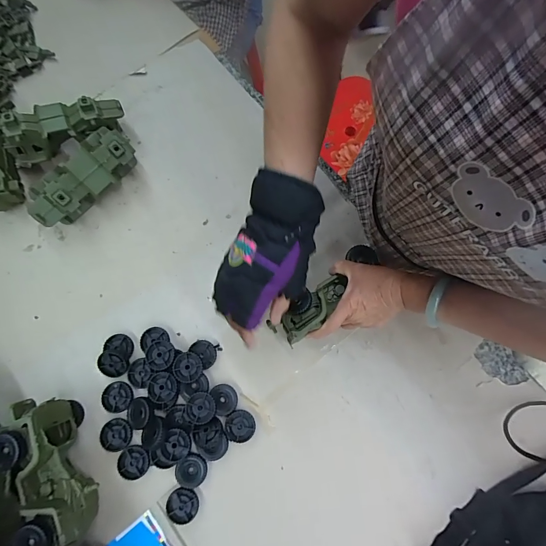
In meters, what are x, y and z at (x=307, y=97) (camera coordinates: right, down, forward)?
(0.034, -0.172, 0.334)

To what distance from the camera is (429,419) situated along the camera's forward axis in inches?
20.35

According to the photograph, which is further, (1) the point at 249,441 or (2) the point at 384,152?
(1) the point at 249,441

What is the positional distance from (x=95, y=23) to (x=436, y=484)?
1022 mm

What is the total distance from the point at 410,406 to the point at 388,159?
0.410 meters

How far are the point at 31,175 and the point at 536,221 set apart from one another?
743mm

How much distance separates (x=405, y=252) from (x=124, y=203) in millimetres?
476

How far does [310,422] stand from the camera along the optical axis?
1.688 ft

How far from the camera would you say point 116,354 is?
51.9 cm

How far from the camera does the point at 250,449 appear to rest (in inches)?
19.73

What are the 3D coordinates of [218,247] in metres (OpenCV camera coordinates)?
(-0.093, -0.043, 0.582)

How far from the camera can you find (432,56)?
0.183 m

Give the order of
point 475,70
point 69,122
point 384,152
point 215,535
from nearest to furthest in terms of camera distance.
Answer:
point 475,70 → point 384,152 → point 215,535 → point 69,122

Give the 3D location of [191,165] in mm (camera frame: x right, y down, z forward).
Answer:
(-151, -198, 628)

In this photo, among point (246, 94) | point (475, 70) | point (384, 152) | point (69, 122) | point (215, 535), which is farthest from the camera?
point (246, 94)

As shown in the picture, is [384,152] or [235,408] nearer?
[384,152]

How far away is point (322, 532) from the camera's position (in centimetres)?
49.0

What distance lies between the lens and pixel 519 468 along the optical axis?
486mm

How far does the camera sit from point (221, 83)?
0.669 meters

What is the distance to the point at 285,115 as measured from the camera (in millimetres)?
347

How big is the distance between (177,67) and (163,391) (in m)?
0.599

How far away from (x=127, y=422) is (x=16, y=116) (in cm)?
51.3

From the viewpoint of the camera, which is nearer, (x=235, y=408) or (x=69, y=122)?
(x=235, y=408)
